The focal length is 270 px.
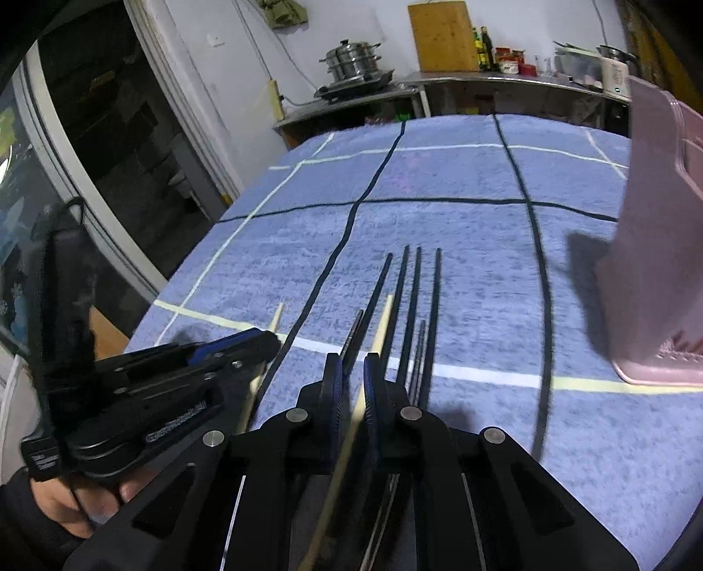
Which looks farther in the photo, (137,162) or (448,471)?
(137,162)

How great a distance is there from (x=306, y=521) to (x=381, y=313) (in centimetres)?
13.2

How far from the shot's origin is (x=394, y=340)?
0.15m

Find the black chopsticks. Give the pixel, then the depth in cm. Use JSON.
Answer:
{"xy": [414, 298], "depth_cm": 16.9}

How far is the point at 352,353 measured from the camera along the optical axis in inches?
6.26

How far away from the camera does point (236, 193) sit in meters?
1.16

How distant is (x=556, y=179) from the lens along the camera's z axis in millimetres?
198

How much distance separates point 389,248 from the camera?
8.17 inches

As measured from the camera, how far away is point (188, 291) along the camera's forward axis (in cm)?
26.8

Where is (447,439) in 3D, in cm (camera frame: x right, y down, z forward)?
(2.8, 4.1, 6.5)

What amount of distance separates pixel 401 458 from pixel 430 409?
63mm

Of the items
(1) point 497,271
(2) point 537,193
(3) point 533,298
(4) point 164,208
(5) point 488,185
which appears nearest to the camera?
(3) point 533,298

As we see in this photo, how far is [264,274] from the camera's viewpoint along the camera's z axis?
0.783 ft

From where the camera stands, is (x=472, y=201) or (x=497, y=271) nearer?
(x=497, y=271)

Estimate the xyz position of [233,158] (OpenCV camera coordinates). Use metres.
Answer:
(-0.523, -0.619, 1.031)

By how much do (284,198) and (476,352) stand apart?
11.76 inches

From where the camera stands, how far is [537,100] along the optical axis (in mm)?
835

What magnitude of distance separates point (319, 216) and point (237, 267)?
10.1 cm
